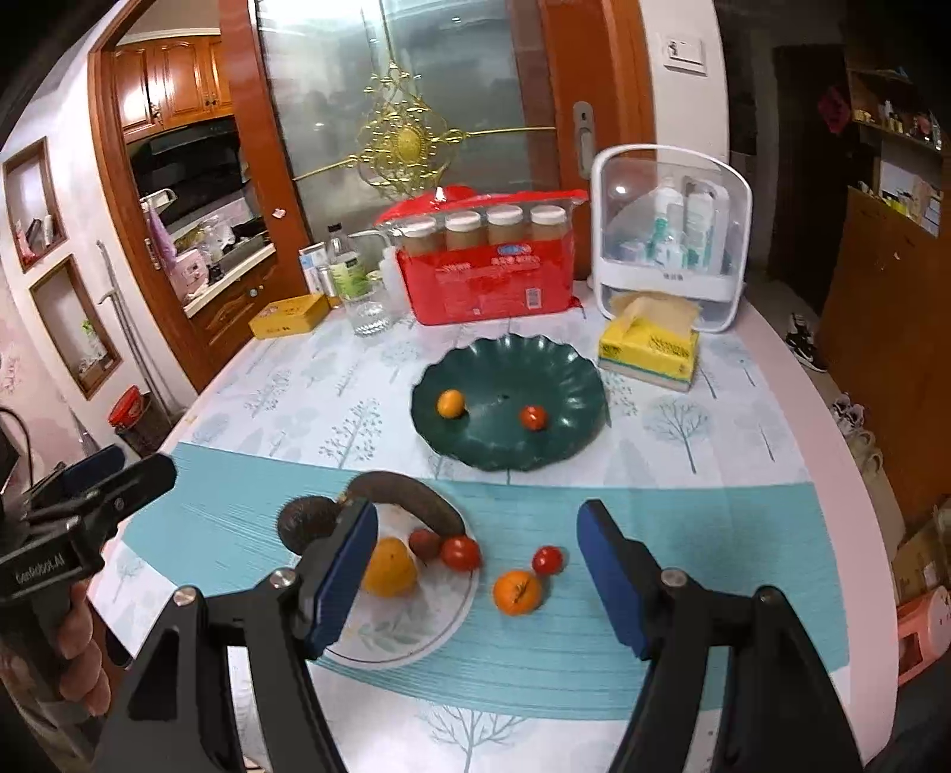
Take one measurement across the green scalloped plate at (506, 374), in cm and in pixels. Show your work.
Physical size ≈ 23.8 cm
Edges: (412, 419), (603, 388)
Size in the image = √((603 - 412)² + (419 - 388)²) = 193 px
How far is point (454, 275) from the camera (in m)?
0.560
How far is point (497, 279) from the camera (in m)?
0.567
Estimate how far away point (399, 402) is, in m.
0.503
